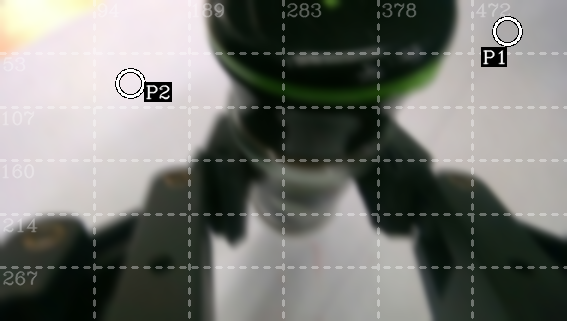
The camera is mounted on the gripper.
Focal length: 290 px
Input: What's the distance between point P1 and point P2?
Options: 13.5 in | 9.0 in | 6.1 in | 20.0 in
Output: 13.5 in
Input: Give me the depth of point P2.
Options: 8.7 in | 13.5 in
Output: 8.7 in
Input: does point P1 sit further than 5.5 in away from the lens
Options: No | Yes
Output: Yes
